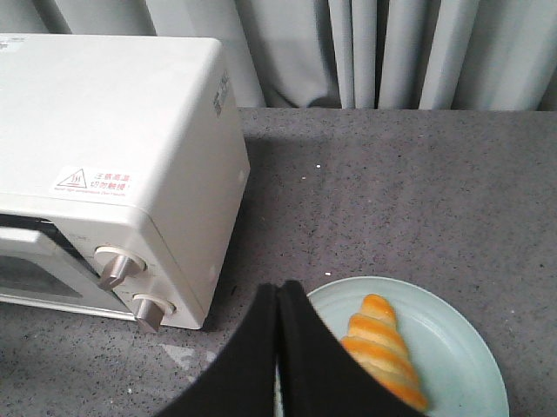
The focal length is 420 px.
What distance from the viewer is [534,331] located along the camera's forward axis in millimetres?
394

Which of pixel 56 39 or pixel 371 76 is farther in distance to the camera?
pixel 371 76

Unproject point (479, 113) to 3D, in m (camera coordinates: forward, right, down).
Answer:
(0.575, 0.264, -0.115)

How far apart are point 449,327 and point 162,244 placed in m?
0.27

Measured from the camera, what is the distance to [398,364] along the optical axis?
0.35 meters

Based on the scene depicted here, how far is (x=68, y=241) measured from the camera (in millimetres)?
305

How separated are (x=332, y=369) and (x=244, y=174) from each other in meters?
0.42

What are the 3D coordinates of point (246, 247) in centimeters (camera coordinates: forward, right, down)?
(48.4, -4.0, 5.4)

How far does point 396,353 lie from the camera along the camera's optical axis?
35.9cm

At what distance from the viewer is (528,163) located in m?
0.51

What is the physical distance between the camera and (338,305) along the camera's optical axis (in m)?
0.42

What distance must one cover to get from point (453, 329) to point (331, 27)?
15.06 inches

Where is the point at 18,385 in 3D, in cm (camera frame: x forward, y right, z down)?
(41.0, -25.2, 17.8)

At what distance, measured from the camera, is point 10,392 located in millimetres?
406

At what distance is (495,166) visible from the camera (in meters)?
0.52

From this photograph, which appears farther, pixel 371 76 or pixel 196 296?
pixel 371 76

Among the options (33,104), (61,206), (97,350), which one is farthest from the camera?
(97,350)

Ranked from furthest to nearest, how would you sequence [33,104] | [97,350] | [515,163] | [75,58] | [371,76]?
1. [371,76]
2. [515,163]
3. [97,350]
4. [75,58]
5. [33,104]

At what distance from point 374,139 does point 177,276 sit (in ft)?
1.13

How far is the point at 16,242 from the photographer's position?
29.3 centimetres

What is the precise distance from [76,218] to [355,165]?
356 millimetres

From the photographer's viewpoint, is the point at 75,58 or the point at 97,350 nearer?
the point at 75,58

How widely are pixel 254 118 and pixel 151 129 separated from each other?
1.030ft
